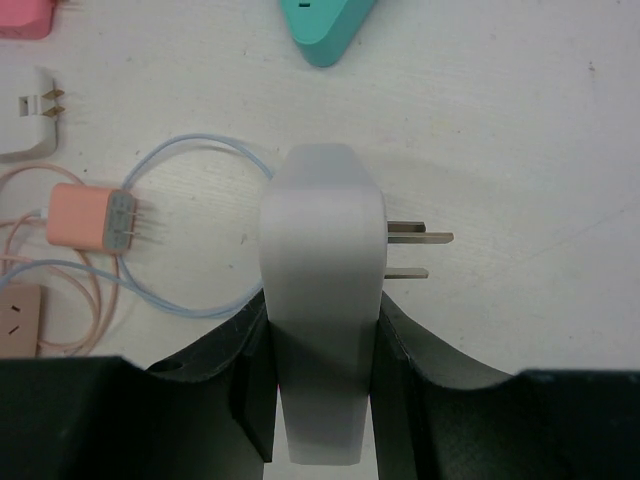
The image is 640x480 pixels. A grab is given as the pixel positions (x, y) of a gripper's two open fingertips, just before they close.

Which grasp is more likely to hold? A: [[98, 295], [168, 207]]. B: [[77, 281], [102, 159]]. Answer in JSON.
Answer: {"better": "B", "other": "slips"}

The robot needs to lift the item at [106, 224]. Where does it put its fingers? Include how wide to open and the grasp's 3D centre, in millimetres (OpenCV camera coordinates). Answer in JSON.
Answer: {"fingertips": [[46, 206], [161, 233]], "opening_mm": 88, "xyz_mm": [-155, -18, 269]}

